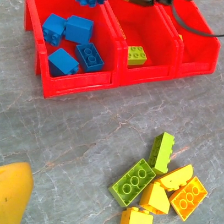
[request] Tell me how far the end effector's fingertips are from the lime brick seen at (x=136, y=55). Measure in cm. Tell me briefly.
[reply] From the end effector fingertips to the lime brick seen at (x=136, y=55) it is 34.4 centimetres.
